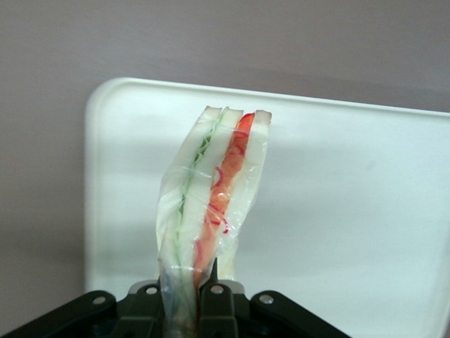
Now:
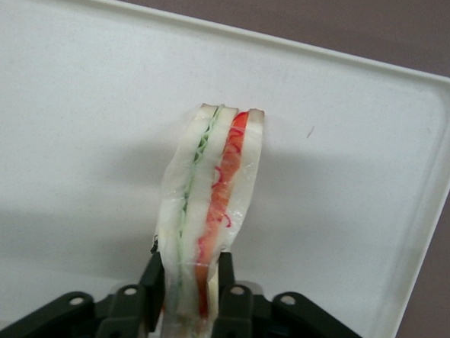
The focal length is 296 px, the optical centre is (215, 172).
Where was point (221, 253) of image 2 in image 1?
on the gripper
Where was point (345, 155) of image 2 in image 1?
[399, 179]
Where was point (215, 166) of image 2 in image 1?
moved
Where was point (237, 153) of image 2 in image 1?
moved
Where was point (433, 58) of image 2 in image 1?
out of view
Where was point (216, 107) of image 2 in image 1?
moved
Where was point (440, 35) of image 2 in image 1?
out of view
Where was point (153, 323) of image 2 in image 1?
on the gripper
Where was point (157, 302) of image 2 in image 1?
on the gripper
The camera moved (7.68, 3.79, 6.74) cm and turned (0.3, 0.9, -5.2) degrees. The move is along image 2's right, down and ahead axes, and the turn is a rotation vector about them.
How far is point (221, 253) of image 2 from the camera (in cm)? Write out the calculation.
In image 1: it moves with the camera, so can't triangulate
Depth ≈ 15.4 cm
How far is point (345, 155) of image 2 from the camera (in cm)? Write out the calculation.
In image 1: (399, 179)
Lens distortion: small
Corrected for the turn = (399, 179) rotated by (-0.3, -0.9, 5.2) degrees = (391, 197)
Parallax in x = 391 − 345 = 46 px
Pixels from centre = 391 − 215 = 176 px
Depth = (focal length × move right − pixels from centre × move ahead) ÷ parallax = (296 × 7.68 − 176 × 6.74) ÷ 46 = (2273.28 − 1186.24) ÷ 46 = 1087.04 ÷ 46 = 23.6 cm
